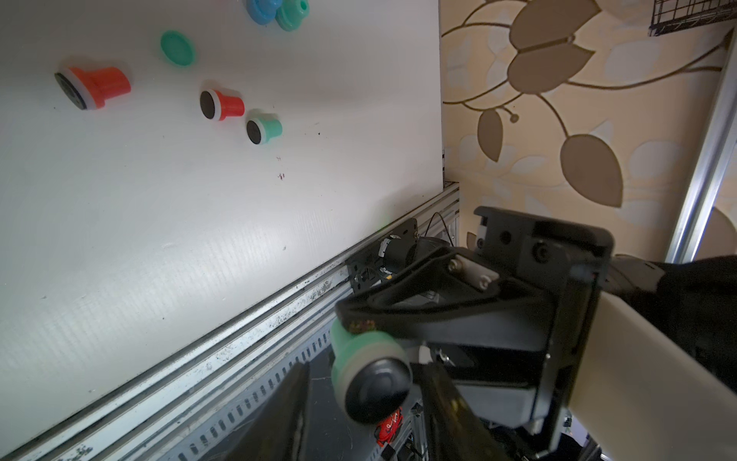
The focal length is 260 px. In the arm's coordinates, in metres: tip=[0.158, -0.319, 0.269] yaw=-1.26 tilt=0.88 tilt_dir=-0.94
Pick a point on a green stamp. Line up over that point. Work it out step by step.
Green stamp: at (369, 371)
Where the gripper would land: (368, 375)
Error right in the image ≈ -0.004 m
Error up in the image ≈ 0.007 m
Image right, in the arm's axes = (cos(yaw), sin(yaw)) = (cos(-1.26), sin(-1.26)) = (0.306, -0.952)
Image up, in the arm's axes = (-sin(yaw), cos(yaw)) = (0.952, 0.306)
Move = error right · image right + error up · image up = -0.004 · (0.306, -0.952) + 0.007 · (0.952, 0.306) = (0.005, 0.006) m
Target = tip + move = (0.158, -0.319) + (0.005, 0.006) = (0.163, -0.313) m
Length of the move = √(0.005² + 0.006²) = 0.008 m
Already lined up (within 0.02 m)? 0.008 < 0.02, so yes
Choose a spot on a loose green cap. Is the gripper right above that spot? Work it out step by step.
Loose green cap: at (177, 47)
Where the gripper would land: (368, 375)
Error right in the image ≈ 0.021 m, after correcting for the viewing angle (in raw pixels, the point is left of the landing spot)
Error up in the image ≈ 0.169 m
Image right, in the arm's axes = (cos(yaw), sin(yaw)) = (cos(-1.26), sin(-1.26)) = (0.306, -0.952)
Image up, in the arm's axes = (-sin(yaw), cos(yaw)) = (0.952, 0.306)
Move = error right · image right + error up · image up = 0.021 · (0.306, -0.952) + 0.169 · (0.952, 0.306) = (0.167, 0.032) m
Target = tip + move = (0.158, -0.319) + (0.167, 0.032) = (0.325, -0.287) m
Length of the move = √(0.167² + 0.032²) = 0.170 m
Lined up (within 0.02 m)? 0.170 ≥ 0.02, so no
